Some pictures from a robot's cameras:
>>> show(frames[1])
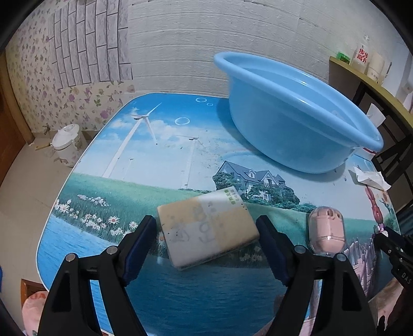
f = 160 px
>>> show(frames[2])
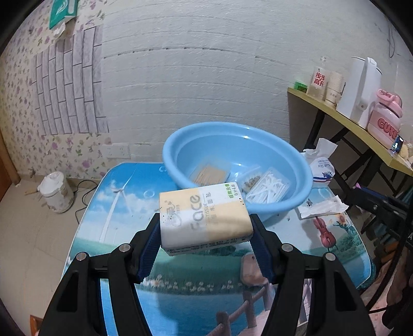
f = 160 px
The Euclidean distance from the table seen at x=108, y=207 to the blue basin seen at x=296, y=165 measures 35.7 cm.
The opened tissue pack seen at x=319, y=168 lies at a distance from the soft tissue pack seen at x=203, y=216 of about 37.8 cm.
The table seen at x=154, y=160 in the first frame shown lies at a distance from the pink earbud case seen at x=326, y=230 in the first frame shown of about 18.1 cm.
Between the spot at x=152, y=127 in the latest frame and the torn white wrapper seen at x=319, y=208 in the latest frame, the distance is 74.0 cm.
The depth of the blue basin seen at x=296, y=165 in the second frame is 26.2 cm.
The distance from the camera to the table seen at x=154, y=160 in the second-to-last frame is 16.5 cm.
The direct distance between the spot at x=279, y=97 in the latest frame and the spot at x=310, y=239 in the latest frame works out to 65.7 cm.
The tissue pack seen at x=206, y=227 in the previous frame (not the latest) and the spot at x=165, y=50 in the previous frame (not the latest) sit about 71.2 cm from each other.
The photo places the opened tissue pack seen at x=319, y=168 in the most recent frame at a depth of 33.5 cm.
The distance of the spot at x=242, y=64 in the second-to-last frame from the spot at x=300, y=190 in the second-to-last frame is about 21.2 cm.
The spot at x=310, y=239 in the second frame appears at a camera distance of 22.8 cm.
